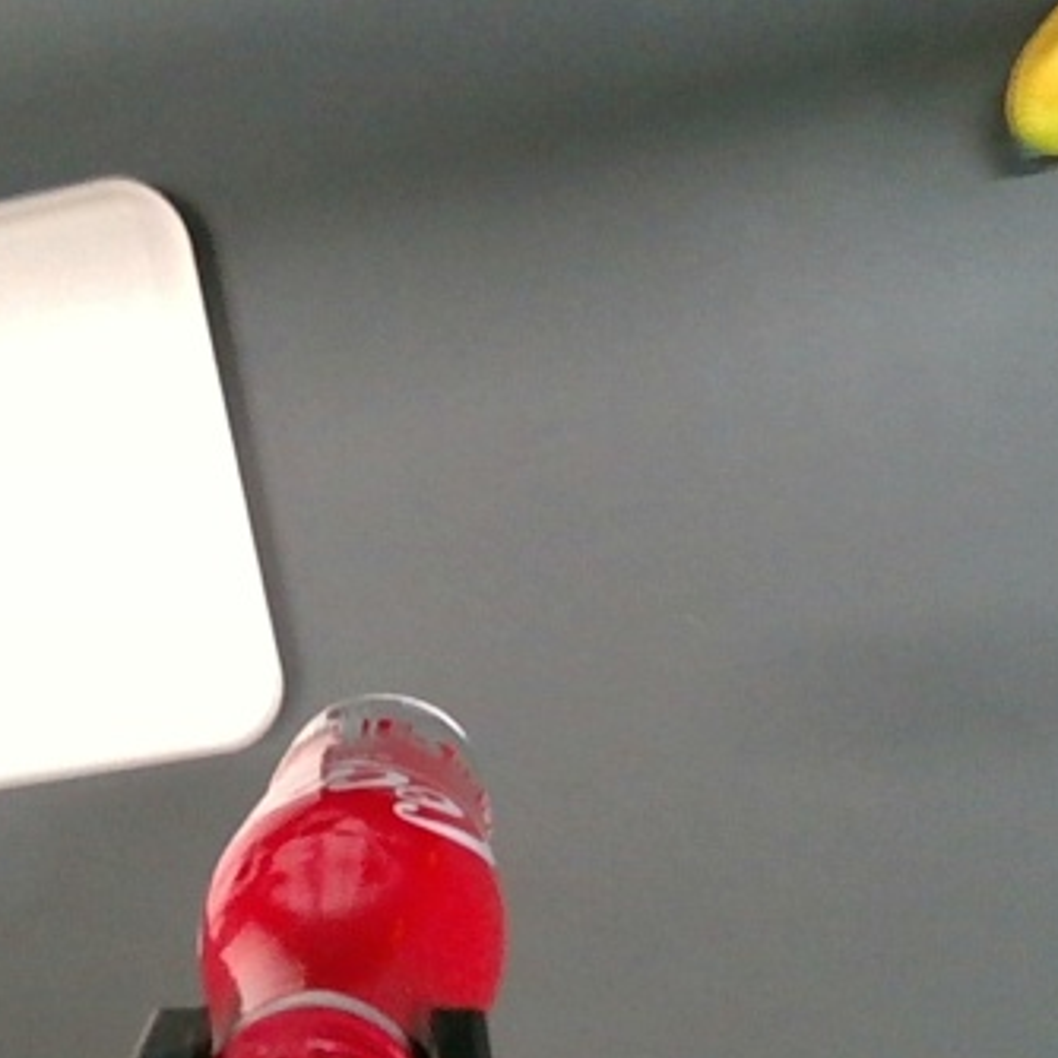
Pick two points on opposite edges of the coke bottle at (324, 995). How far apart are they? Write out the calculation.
Real size: about 4.0 cm
Edge pixels: (204, 989), (492, 1005)
Size in pixels = sqrt((492 - 204)^2 + (1005 - 989)^2) = 288 px
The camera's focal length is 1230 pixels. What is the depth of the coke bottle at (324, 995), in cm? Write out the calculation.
Depth = focal length * real size / size in pixels = 1230 * 4.0 / 288 = 17.1 cm
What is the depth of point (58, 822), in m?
0.61
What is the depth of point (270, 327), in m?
0.55
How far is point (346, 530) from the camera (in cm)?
56.9
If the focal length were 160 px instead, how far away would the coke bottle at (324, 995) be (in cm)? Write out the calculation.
Depth = focal length * real size / size in pixels = 160 * 4.0 / 288 = 2.2 cm
